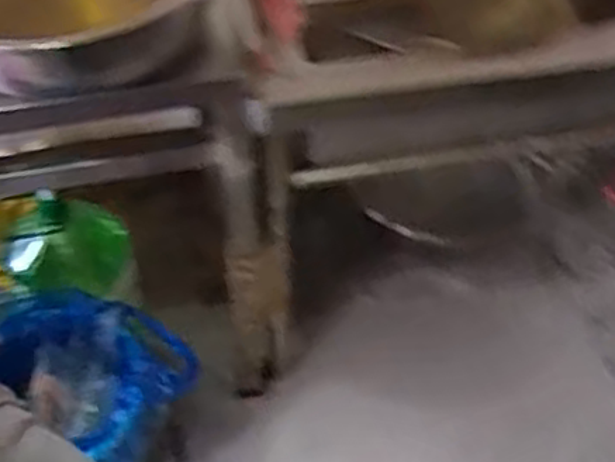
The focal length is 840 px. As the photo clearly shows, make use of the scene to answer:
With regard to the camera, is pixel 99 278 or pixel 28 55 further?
pixel 99 278

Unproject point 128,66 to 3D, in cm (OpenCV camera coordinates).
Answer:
(-20.4, -18.8, 93.1)

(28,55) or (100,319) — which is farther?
(100,319)

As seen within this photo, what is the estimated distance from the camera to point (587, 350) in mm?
1539

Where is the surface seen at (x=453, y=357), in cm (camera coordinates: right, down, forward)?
(25.8, 22.5, 159.3)

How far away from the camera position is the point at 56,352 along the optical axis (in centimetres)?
123.0

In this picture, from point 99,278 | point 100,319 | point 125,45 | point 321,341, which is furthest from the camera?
point 321,341

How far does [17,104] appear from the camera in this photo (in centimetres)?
91.0

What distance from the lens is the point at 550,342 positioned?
156.0 centimetres

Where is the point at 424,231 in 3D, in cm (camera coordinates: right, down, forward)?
(21.8, -0.1, 166.0)

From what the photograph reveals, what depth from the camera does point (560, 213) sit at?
1652 mm

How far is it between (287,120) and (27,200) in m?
0.566

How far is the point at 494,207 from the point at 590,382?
13.75 inches

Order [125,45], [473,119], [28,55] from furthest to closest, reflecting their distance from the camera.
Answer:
[473,119], [125,45], [28,55]

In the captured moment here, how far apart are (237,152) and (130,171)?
0.463ft

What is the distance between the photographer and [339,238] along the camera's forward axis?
5.450ft

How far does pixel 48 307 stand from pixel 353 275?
0.632 meters

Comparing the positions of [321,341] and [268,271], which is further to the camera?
[321,341]

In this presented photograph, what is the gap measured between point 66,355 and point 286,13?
592 millimetres

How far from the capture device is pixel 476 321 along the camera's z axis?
5.325 ft

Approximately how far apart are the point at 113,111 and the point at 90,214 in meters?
0.463

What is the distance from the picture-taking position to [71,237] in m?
1.420

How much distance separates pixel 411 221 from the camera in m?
1.654
